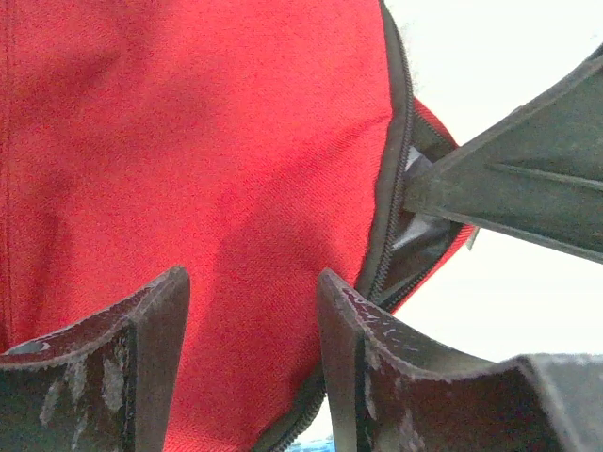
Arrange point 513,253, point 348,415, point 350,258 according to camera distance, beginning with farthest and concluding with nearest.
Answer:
point 513,253, point 350,258, point 348,415

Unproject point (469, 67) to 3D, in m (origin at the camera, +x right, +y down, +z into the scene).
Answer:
(0.110, -0.104, 0.276)

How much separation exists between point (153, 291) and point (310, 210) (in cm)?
8.4

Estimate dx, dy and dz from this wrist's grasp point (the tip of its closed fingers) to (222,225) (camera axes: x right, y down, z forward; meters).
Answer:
(-0.017, -0.019, 0.033)

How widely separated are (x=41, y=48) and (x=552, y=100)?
0.197m

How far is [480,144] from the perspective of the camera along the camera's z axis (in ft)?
0.503

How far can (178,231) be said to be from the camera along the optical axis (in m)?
0.182

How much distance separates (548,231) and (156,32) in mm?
180

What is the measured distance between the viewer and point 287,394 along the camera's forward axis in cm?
16.8

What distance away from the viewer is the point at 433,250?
181 mm

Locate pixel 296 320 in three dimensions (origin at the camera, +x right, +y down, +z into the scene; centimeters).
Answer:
(-0.2, 4.0, 17.3)

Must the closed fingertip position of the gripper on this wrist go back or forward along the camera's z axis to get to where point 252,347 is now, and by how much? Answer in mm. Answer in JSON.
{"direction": "forward", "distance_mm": 26}

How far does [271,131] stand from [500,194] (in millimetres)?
95

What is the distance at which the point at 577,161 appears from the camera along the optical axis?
0.141m

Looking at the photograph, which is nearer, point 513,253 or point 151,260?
point 151,260

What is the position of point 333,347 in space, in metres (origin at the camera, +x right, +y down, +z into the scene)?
(0.008, 0.032, 0.109)

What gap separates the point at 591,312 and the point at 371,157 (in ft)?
0.754

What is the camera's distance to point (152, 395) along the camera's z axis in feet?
0.318

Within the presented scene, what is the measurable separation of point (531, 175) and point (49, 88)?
19.7 centimetres

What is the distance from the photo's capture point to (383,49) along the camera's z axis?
18.0 cm

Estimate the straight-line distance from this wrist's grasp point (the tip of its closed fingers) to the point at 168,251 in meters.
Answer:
0.054

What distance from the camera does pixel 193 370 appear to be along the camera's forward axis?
6.77 inches

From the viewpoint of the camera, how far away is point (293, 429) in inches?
6.34

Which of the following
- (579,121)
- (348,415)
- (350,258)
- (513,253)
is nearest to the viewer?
(348,415)

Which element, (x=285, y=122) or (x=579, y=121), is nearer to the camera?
(x=579, y=121)

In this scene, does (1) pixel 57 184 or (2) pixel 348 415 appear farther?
(1) pixel 57 184

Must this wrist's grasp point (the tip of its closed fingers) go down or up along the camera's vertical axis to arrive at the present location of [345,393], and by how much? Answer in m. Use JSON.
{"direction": "down", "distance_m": 0.019}
